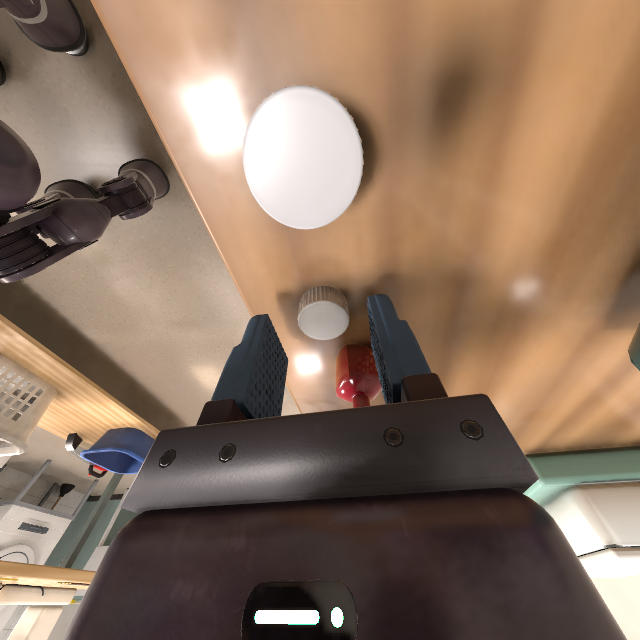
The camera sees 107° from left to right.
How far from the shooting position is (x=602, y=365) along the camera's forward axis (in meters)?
0.187

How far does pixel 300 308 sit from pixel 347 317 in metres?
0.028

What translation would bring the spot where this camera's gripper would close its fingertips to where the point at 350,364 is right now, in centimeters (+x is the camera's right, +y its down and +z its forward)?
(1.8, 2.3, 2.3)

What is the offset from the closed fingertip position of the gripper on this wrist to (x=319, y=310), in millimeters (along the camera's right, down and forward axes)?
(-2, -12, 1)

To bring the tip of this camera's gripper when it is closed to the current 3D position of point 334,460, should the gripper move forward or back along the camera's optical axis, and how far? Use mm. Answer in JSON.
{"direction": "back", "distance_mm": 76}

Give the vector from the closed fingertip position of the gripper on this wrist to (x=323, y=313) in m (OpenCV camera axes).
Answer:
(0.000, -0.010, 0.002)

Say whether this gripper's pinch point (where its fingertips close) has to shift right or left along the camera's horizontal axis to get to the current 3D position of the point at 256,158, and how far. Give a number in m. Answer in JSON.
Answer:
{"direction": "left", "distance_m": 0.022}

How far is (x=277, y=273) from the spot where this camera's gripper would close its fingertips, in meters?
0.043

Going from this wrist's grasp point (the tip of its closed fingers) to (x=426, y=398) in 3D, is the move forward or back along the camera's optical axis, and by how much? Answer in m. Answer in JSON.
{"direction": "back", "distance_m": 0.063}

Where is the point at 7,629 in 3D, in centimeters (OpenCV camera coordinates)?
(-304.9, 301.9, 229.5)

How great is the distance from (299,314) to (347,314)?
1.08 inches

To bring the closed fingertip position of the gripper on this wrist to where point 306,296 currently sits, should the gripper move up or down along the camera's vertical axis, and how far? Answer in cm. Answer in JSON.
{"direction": "up", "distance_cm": 2.0}

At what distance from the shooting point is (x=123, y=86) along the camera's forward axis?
2.159 ft

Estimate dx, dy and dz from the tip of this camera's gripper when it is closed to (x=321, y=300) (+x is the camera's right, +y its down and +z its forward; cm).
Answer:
(-0.1, -1.7, -0.2)

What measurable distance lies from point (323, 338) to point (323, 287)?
3.1 cm

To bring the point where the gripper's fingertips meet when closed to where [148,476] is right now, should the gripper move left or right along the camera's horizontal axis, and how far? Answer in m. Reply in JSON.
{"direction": "left", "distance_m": 0.047}

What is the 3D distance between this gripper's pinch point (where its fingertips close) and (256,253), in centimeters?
5.6

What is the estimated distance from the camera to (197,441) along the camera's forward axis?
6.7 cm

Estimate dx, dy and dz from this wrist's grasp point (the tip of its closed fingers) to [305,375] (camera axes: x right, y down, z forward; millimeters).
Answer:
(-14, 40, 64)

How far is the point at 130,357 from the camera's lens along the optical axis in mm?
1376
